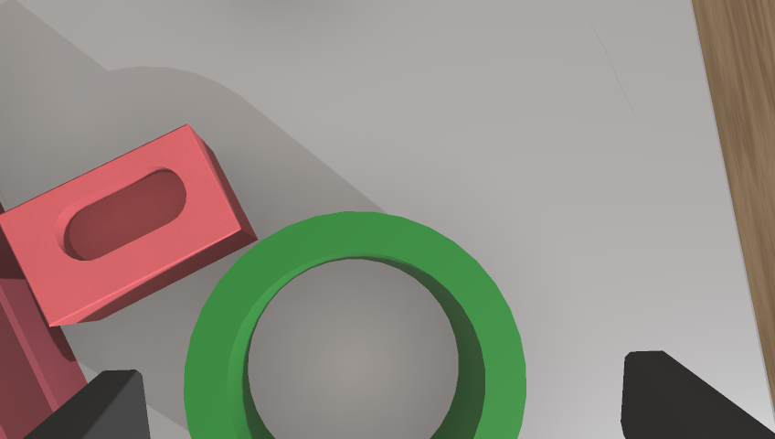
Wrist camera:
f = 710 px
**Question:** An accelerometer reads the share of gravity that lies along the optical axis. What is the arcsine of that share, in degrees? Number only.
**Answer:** 83

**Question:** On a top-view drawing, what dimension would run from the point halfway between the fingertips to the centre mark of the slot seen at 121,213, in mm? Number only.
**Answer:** 85

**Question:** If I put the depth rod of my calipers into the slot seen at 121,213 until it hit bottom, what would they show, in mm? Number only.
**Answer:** 11

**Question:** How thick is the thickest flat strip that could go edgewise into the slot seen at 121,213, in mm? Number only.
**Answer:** 18

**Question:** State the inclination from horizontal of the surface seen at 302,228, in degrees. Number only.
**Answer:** 0

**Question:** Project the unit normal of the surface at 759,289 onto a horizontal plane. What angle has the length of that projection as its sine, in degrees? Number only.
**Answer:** 90

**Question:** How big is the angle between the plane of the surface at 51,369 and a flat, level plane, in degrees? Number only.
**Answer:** 90

